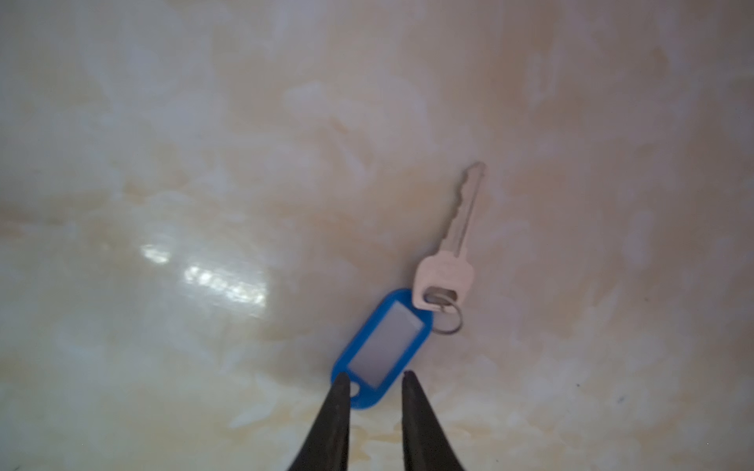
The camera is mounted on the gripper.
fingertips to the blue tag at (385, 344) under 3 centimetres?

yes

